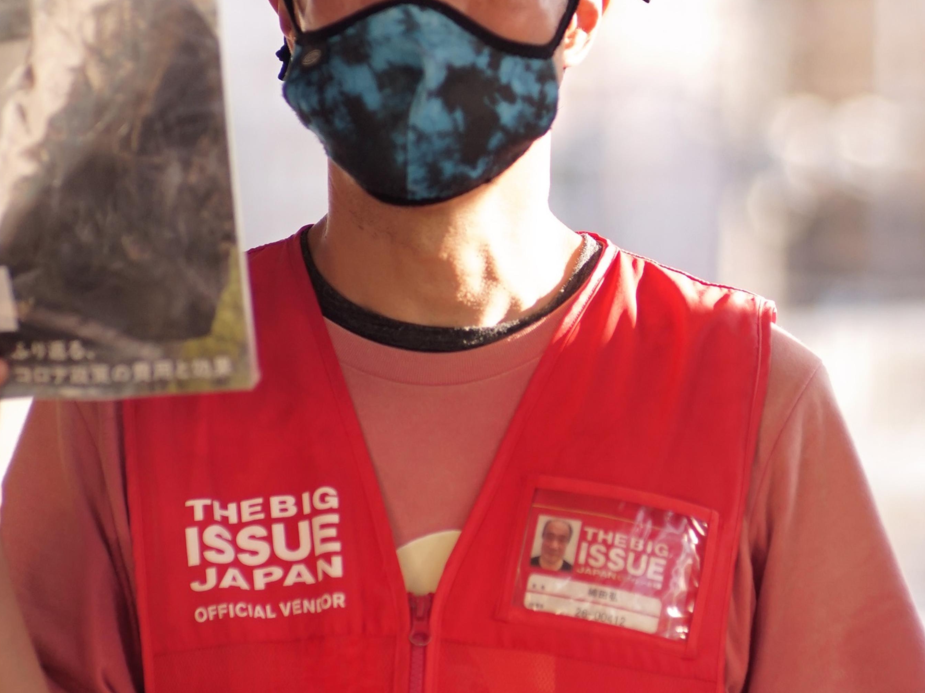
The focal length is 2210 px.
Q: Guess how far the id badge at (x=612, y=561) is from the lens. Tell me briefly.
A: I'd say 1.23 m.
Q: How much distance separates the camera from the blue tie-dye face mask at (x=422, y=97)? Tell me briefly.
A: It's 1.23 m away.
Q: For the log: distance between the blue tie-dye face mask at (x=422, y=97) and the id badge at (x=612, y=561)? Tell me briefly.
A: About 0.28 m, straight-line.
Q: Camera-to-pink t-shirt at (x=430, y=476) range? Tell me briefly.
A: Estimated at 1.26 m.
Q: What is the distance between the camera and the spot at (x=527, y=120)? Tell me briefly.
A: Roughly 1.26 m.
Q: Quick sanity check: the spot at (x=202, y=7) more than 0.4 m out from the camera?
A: yep
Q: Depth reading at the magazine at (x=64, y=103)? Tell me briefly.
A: 1.10 m or so.
